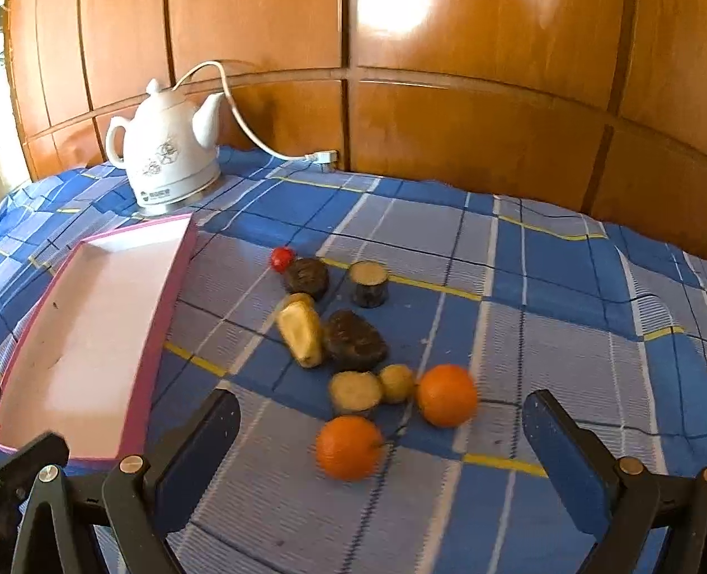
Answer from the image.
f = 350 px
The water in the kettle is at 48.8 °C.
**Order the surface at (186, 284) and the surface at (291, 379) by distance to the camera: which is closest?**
The surface at (291, 379).

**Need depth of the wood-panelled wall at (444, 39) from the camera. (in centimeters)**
35.5 cm.

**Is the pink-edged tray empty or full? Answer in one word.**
Empty

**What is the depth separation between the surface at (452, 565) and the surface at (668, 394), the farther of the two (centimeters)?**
5.8 cm.

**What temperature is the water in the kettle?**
48.8 °C

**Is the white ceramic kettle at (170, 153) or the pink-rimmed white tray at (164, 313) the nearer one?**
The pink-rimmed white tray.

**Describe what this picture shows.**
A gripper reaches over a checked cloth holding a group of fruit-like and other small items, with a shallow box and a white kettle nearby and wood panelling behind.

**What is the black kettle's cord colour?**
The kettle is white, and so is its cord.

